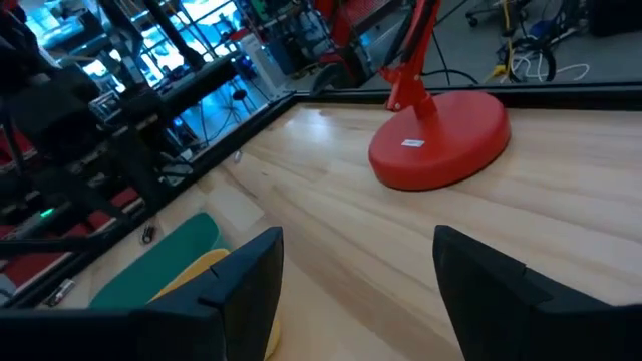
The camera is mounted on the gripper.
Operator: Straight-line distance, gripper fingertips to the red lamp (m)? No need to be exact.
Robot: The gap is 0.25 meters.
